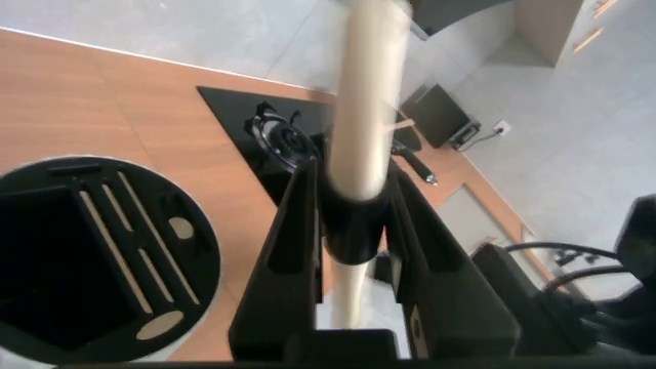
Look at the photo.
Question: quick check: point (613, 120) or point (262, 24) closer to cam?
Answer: Point (262, 24)

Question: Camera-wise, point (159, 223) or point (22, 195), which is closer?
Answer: Point (22, 195)

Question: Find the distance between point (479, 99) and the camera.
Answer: 176.9 centimetres

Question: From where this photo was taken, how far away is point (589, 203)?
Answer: 154.3 centimetres

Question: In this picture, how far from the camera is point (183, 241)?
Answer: 22.9 centimetres

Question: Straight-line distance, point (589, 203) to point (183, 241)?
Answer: 186.9 centimetres

